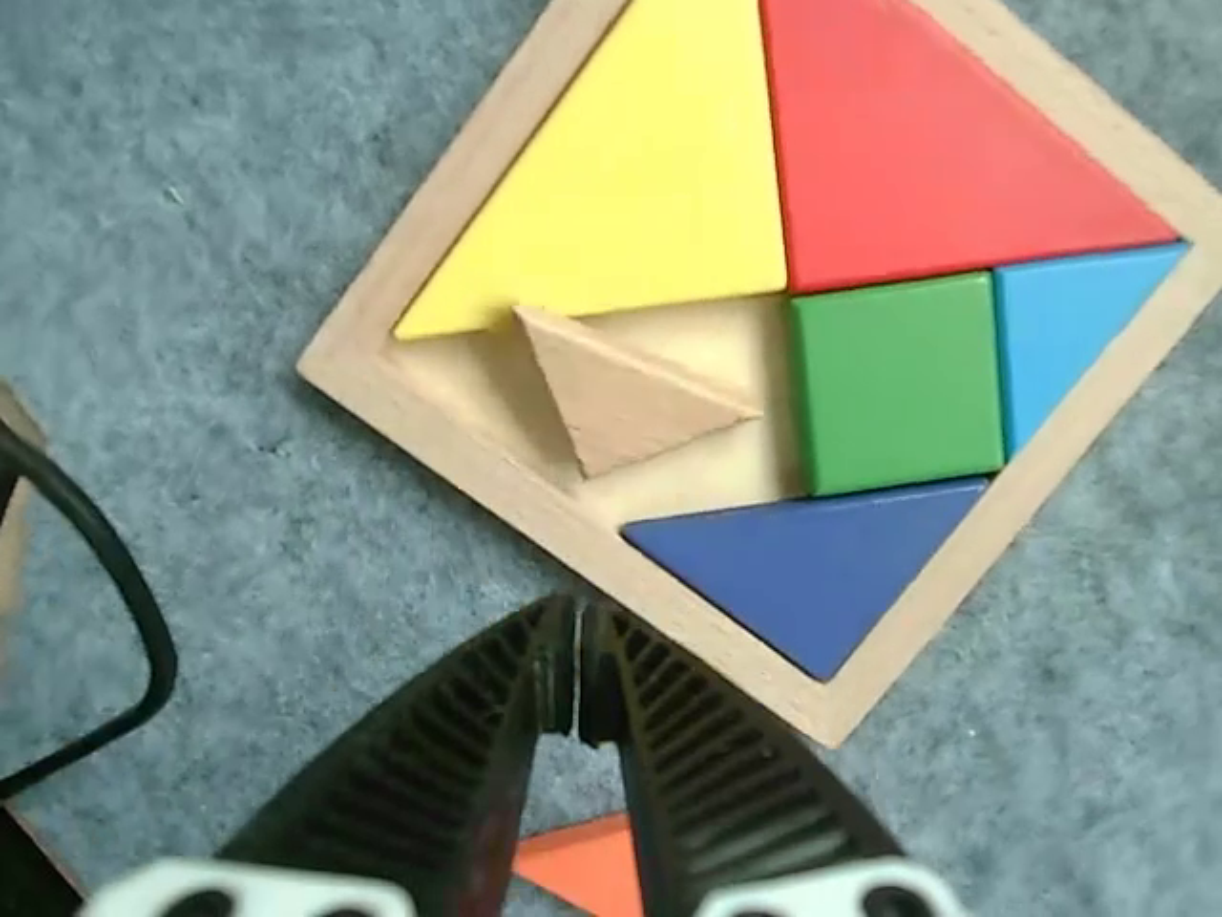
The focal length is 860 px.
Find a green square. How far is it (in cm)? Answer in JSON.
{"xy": [898, 402], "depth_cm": 14.8}
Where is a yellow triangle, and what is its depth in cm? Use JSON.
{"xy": [642, 199], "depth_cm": 14.3}
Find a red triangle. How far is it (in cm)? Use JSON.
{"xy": [923, 170], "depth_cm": 14.3}
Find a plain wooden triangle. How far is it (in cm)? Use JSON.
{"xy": [631, 405], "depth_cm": 15.1}
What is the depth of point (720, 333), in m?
0.153
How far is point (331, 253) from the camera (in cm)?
15.1
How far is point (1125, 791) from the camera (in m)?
0.172
